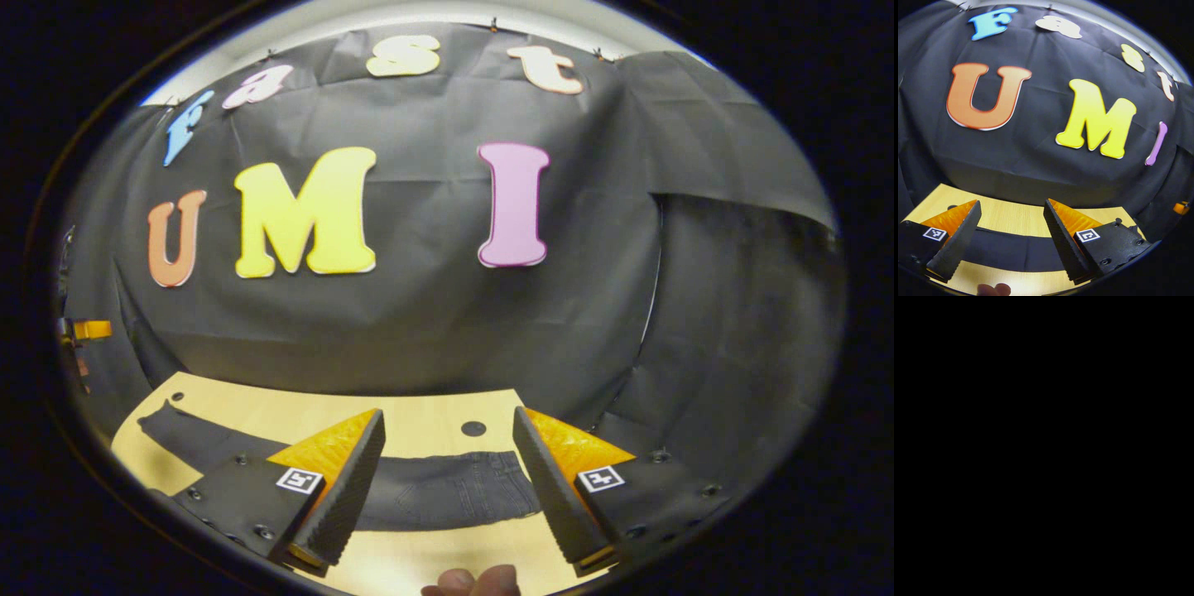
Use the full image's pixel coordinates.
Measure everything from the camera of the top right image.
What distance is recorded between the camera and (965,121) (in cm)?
39.2

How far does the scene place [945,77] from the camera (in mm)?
327

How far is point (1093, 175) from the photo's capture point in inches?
21.61

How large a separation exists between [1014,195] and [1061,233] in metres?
0.495

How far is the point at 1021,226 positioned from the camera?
16.00 inches

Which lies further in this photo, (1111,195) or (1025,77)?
(1111,195)

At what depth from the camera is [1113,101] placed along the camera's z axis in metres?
0.471

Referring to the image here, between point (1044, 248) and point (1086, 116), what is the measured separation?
21.16 inches

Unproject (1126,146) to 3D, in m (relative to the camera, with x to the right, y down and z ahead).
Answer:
(0.385, -0.008, 0.541)

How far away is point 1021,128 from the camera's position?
1.437 ft

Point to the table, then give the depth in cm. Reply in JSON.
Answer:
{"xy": [1005, 214], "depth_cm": 44.6}

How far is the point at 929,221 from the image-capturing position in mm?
59

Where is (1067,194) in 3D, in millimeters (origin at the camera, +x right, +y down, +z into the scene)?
(107, 239, 566)

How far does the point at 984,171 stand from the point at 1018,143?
0.183 meters

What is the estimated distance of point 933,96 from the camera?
0.331 meters

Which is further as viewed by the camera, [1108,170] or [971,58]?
[1108,170]

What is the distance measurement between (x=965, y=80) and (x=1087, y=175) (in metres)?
0.645

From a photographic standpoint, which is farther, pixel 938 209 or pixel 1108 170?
pixel 1108 170
